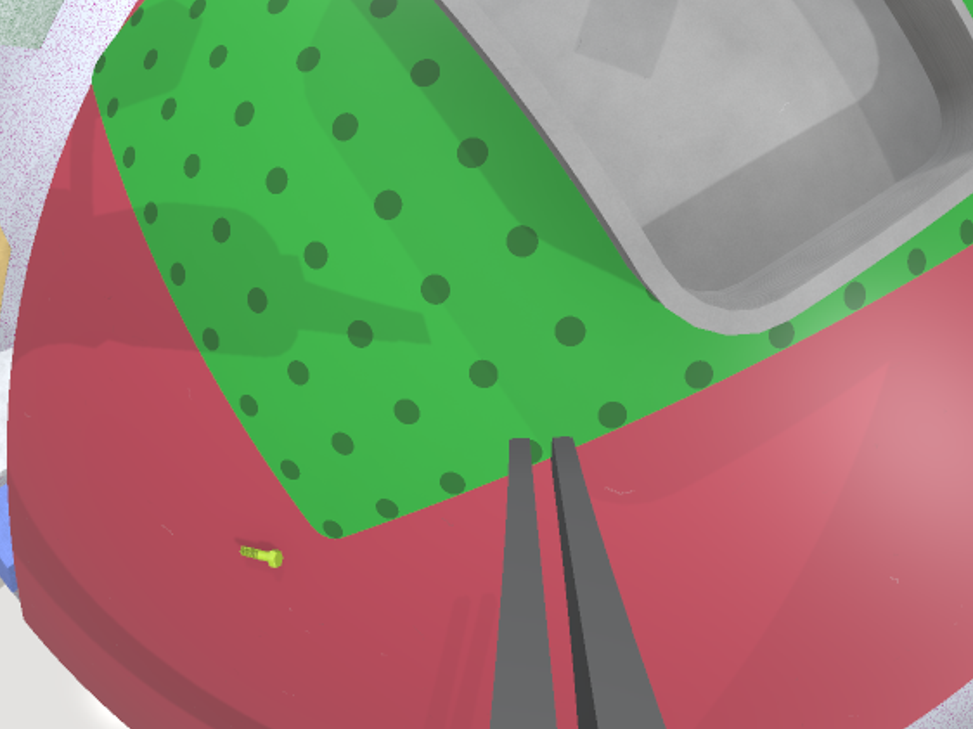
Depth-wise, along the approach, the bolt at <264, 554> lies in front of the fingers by 38 mm.
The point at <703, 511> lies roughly 103 mm from the fingertips.
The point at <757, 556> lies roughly 143 mm from the fingertips.
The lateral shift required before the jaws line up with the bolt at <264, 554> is 145 mm to the left.
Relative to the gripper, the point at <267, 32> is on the left.
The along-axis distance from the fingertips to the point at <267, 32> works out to 106 mm.
